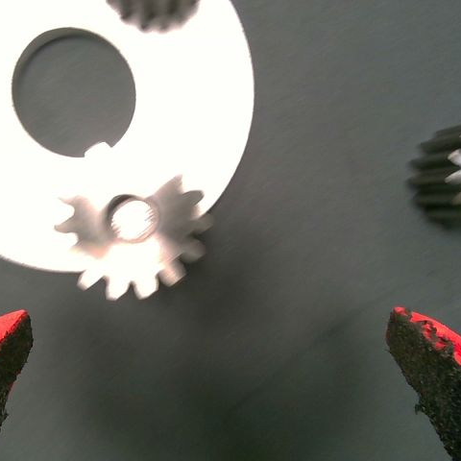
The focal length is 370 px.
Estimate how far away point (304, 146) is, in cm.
15.7
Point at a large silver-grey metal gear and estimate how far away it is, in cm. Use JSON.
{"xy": [133, 237], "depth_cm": 11.8}
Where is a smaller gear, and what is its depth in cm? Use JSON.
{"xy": [447, 181], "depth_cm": 14.1}
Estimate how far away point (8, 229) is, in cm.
14.6
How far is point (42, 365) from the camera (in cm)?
15.9
